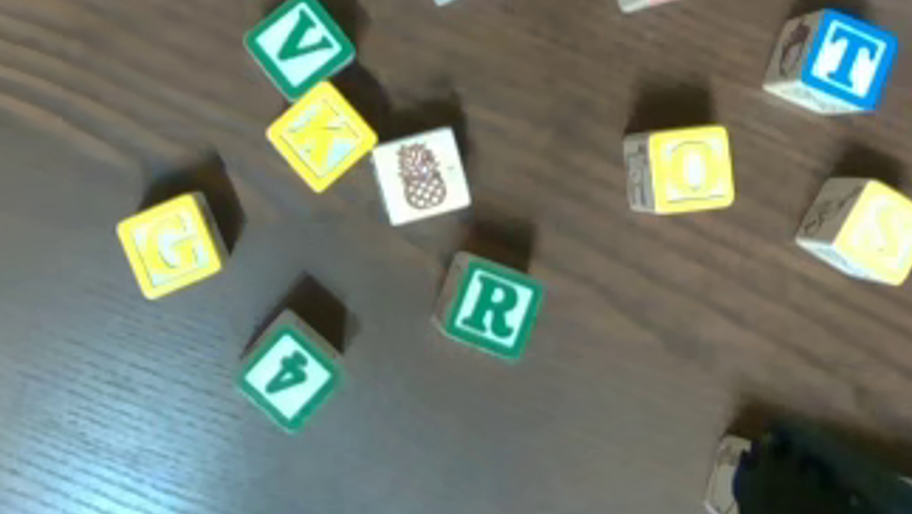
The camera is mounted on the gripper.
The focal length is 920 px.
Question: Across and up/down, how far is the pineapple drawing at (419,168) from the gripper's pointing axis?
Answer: Move 2.9 centimeters right and 8.2 centimeters down.

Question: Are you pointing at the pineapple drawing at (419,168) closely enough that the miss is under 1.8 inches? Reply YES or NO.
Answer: NO

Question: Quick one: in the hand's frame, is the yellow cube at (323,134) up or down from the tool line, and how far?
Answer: Go 7.1 centimeters down.

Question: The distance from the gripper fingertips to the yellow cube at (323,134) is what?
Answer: I'd put it at 24.1 centimeters.

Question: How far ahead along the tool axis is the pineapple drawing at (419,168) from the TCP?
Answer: The pineapple drawing at (419,168) is 22.5 centimeters ahead.

